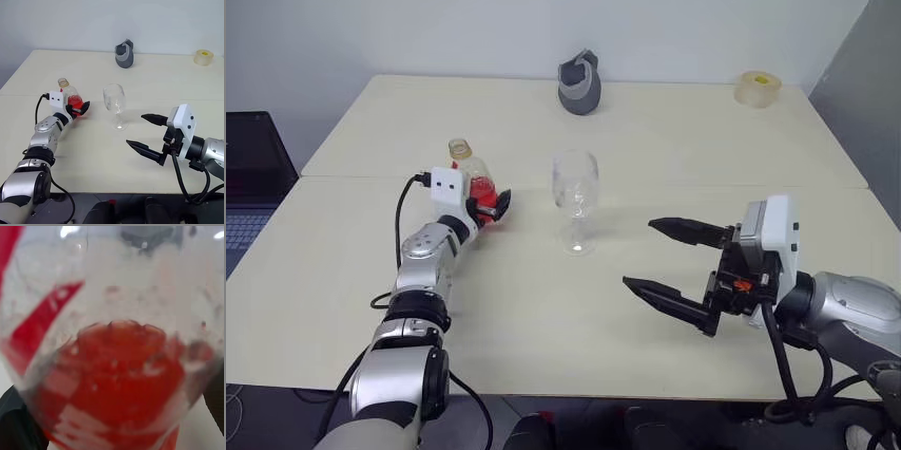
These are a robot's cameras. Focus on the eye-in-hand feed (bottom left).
**Quick one: depth of point (21, 416)? (Unit: centimetres) Roughly is fine. Answer in a sentence.**
The scene depth at point (21, 416) is 6 cm.

**What's the depth of point (219, 417) in this frame? (Unit: centimetres) Roughly is fine. Answer in a sentence.**
In this image, the depth of point (219, 417) is roughly 8 cm.

**Measure the straight-line distance from point (21, 416) to point (219, 417). (Unit: centimetres) Roughly is fine. Answer in a sentence.**
Measured point to point, point (21, 416) and point (219, 417) are 8 cm apart.

**In this picture, how far from the camera is point (21, 439)? (Unit: centimetres) Roughly is fine. Answer in a sentence.**
The z-distance from the camera to point (21, 439) is 7 cm.

**Given 4 cm, is point (32, 426) nearer the camera than that?**
no

**Report the depth value at point (38, 425). (Unit: centimetres) Roughly is fine. Answer in a sentence.**
Looking through the camera, point (38, 425) is about 7 cm away.

**How far into the scene is point (15, 417), counting from the camera? (Unit: centimetres) Roughly is fine. Answer in a sentence.**
Point (15, 417) sits 6 cm from the camera.

**does point (1, 408) sit further than 10 cm away from the lens**
no

